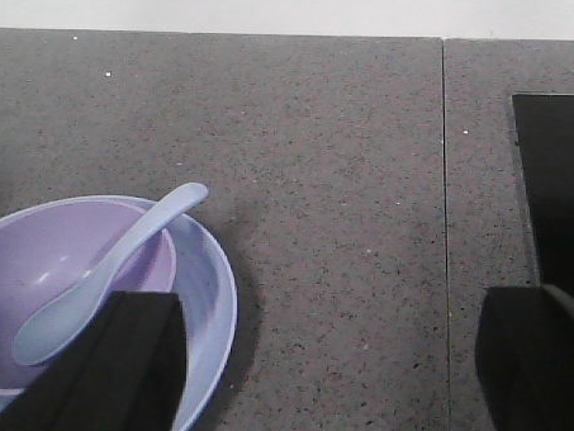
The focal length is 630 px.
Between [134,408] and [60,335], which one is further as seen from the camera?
[60,335]

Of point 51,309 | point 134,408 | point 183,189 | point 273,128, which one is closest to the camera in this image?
point 134,408

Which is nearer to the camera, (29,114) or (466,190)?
(466,190)

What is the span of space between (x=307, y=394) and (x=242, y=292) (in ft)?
0.285

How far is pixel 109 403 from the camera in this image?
8.3cm

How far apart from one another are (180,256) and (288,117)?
0.612 feet

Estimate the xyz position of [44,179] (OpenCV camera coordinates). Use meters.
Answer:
(-0.197, -0.030, 0.530)

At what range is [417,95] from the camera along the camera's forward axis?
1.860 feet

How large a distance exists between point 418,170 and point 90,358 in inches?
16.89

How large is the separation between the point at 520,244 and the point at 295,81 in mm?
272

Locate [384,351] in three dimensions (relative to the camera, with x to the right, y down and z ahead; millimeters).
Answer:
(60, 83, 387)

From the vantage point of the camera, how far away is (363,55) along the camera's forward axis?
0.623 metres

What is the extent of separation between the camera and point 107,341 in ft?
0.314

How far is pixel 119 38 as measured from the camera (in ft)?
2.248

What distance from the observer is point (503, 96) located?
0.555 metres

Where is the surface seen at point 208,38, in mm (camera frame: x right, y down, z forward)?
(-85, -191, 672)

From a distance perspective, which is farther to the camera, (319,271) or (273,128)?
(273,128)

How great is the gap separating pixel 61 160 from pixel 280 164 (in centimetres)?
18.7

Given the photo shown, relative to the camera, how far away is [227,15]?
0.662m

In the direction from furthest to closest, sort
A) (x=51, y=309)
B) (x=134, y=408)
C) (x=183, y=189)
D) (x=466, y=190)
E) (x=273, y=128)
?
1. (x=273, y=128)
2. (x=466, y=190)
3. (x=51, y=309)
4. (x=183, y=189)
5. (x=134, y=408)

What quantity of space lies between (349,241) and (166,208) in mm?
135

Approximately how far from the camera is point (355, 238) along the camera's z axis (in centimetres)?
45.1

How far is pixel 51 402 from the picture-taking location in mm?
84
